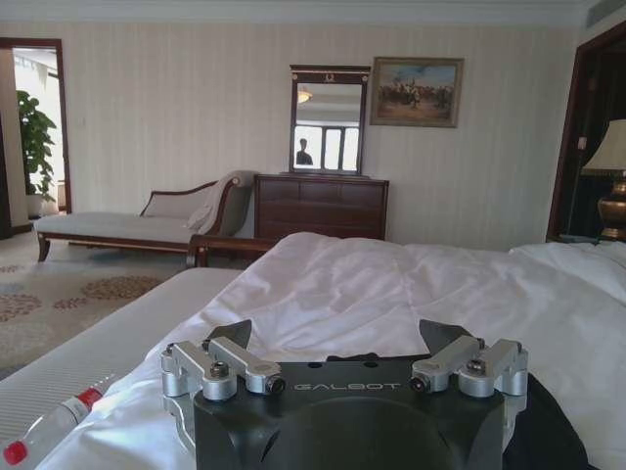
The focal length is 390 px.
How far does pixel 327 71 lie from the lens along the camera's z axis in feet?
11.535

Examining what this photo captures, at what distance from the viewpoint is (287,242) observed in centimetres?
160.3

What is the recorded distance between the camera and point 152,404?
46.5 centimetres

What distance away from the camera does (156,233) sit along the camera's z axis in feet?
10.774

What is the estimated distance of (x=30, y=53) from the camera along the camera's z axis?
3.983 m

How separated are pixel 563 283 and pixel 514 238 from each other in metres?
2.728

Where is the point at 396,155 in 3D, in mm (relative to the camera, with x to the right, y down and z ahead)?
(775, -804, 3659)

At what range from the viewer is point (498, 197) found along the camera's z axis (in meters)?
3.629

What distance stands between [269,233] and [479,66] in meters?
2.417

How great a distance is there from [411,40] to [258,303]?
11.141ft

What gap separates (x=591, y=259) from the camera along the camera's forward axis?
1380mm

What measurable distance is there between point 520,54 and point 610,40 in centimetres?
67.4

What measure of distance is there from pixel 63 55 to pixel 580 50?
15.720 feet

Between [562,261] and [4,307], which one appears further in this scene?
[4,307]

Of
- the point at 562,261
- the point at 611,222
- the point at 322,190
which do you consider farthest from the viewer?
the point at 322,190

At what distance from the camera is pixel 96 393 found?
0.718m

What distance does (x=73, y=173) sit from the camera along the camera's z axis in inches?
157.61

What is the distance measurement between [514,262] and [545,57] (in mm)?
2860

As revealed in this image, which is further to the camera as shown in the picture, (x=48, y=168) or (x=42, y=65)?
(x=48, y=168)

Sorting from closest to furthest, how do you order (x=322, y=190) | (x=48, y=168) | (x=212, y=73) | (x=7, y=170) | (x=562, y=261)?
(x=562, y=261)
(x=322, y=190)
(x=212, y=73)
(x=7, y=170)
(x=48, y=168)

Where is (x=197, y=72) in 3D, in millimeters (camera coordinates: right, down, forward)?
(-1140, -1614, 3707)

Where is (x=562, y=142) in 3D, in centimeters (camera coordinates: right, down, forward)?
(220.6, -86.7, 340.3)

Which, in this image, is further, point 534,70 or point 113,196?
point 113,196
